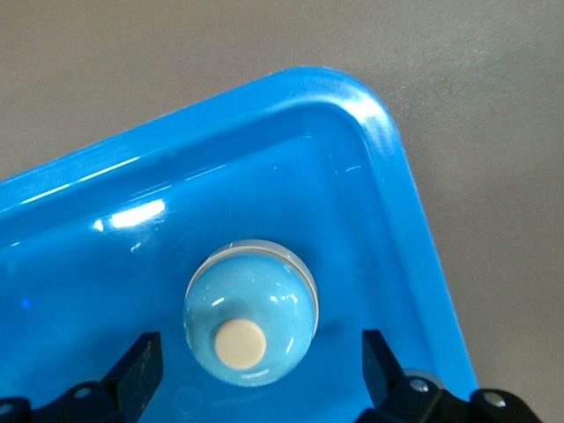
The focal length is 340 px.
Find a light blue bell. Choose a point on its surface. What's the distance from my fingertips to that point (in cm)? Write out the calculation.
Where the fingertips would meet: pixel (261, 337), depth ≈ 16.4 cm
Light blue bell: pixel (252, 313), depth ≈ 13.1 cm
Ahead = object depth − fingertip depth = 13.1 − 16.4 = -3.3 cm
Right of the fingertips ≈ -0.1 cm
Down from the fingertips ≈ -2.1 cm
Distance = √(ahead² + right² + down²) = √((-3.3)² + (-0.1)² + (-2.1)²) = 3.9 cm
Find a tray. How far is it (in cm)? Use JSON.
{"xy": [388, 150], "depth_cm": 12.8}
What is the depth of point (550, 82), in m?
0.15
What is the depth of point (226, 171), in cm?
16.2
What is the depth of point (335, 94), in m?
0.13
